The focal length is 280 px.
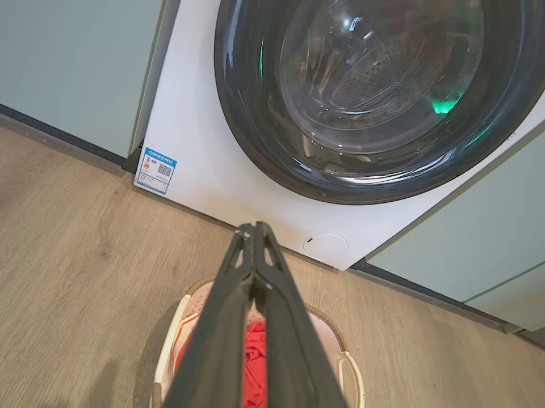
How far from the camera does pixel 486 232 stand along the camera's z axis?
69.4 cm

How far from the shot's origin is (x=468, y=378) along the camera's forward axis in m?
0.833

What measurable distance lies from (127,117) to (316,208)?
1.433 feet

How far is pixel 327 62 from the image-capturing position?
0.441 meters

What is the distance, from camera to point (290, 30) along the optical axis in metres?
0.399

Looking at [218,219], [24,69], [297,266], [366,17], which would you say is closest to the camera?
[366,17]

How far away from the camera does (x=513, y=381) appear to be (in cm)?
92.7

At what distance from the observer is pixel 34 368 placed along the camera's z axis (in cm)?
37.7

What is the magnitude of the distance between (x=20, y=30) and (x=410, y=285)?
3.648ft

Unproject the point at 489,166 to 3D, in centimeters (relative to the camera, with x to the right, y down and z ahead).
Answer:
(43.3, -7.5, 55.7)

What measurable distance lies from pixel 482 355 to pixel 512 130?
86.3cm

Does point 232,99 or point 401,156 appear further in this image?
point 401,156

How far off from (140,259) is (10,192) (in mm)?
289

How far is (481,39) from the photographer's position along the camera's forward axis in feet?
1.286

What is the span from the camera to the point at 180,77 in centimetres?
45.0

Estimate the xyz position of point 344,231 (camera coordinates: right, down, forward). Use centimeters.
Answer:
(17.5, 6.7, 68.8)

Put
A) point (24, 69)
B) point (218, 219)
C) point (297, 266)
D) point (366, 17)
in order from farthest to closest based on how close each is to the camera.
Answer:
point (297, 266)
point (218, 219)
point (24, 69)
point (366, 17)

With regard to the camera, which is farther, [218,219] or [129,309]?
[218,219]

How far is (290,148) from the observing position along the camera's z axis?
0.512 metres

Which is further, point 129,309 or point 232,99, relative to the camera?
point 129,309

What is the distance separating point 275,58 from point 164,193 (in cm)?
39.5

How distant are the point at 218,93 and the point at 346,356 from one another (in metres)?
0.487

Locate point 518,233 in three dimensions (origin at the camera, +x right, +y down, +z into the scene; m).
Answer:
(0.610, 0.074, 0.694)
